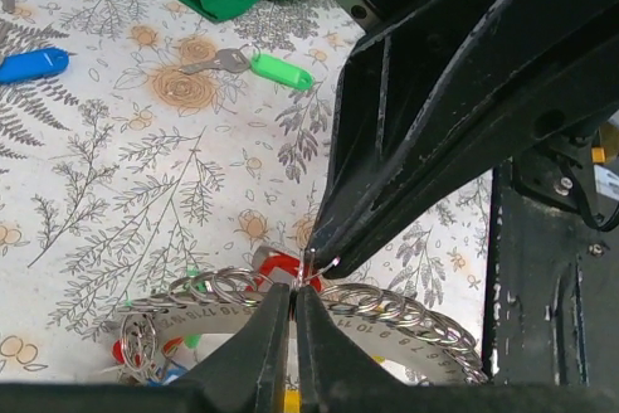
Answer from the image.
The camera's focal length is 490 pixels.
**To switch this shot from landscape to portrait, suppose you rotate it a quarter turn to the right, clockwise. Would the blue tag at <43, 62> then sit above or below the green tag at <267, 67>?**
above

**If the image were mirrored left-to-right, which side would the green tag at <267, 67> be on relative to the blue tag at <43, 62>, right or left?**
left

